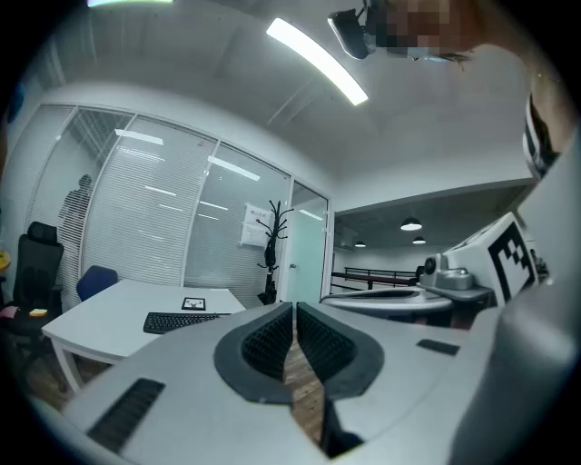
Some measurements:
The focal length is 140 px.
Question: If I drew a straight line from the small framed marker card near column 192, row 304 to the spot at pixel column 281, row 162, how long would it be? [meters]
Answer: ~1.945 meters

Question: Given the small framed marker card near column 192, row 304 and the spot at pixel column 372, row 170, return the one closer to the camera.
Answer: I'd say the small framed marker card near column 192, row 304.

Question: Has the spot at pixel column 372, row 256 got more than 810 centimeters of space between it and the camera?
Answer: No.

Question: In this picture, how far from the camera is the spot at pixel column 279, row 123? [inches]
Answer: Roughly 74.6 inches from the viewpoint.

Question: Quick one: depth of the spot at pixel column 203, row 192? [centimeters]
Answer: Its depth is about 123.1 centimeters.

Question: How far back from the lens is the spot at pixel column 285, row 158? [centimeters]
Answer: Depth: 190.4 centimeters.

